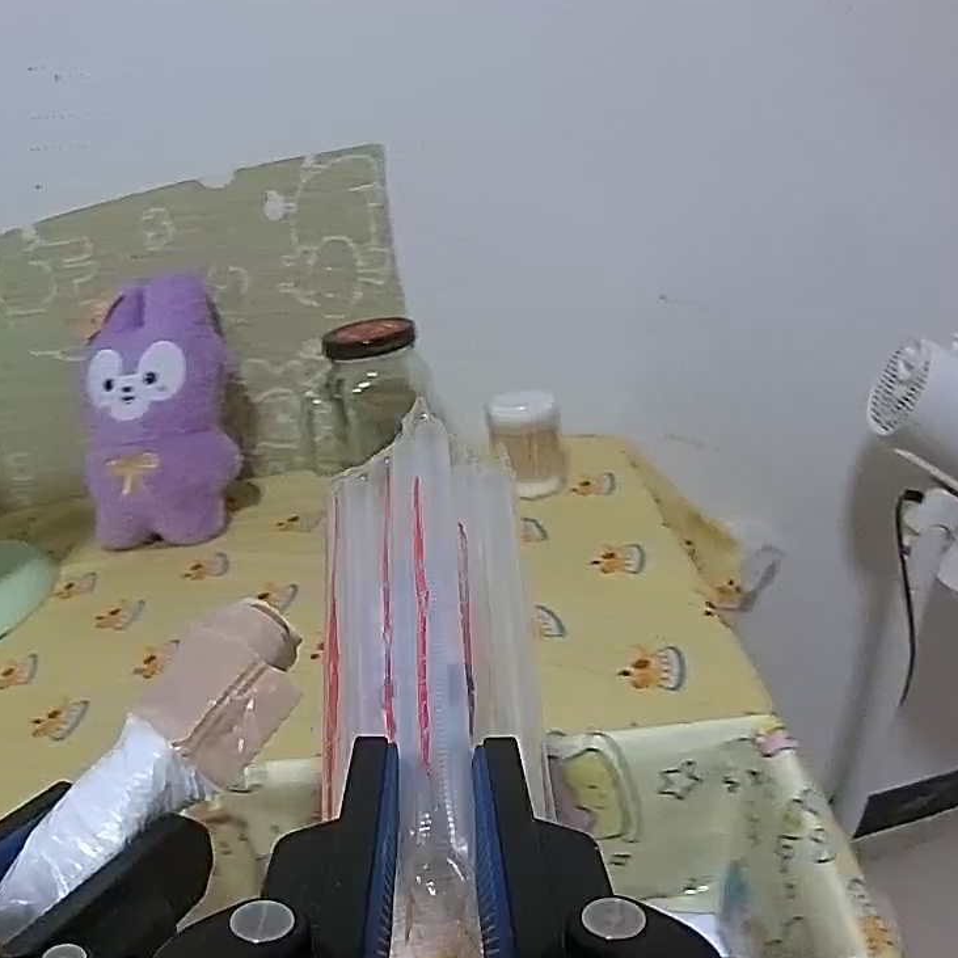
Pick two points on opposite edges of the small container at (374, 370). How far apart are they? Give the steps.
Actual span ≈ 8.2 cm
Opposite edges: (322, 400), (427, 378)
Span in the image = √((427 − 322)² + (400 − 378)²) = 107 px
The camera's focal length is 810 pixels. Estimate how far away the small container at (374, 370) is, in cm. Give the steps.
Distance from the camera = focal length × actual span ÷ span in the image = 810 × 8.2 ÷ 107 = 62.1 cm
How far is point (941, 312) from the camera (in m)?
0.682
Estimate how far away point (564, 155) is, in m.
0.616
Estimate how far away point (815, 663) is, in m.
0.887
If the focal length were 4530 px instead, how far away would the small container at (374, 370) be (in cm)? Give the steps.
Distance from the camera = focal length × actual span ÷ span in the image = 4530 × 8.2 ÷ 107 = 347.2 cm
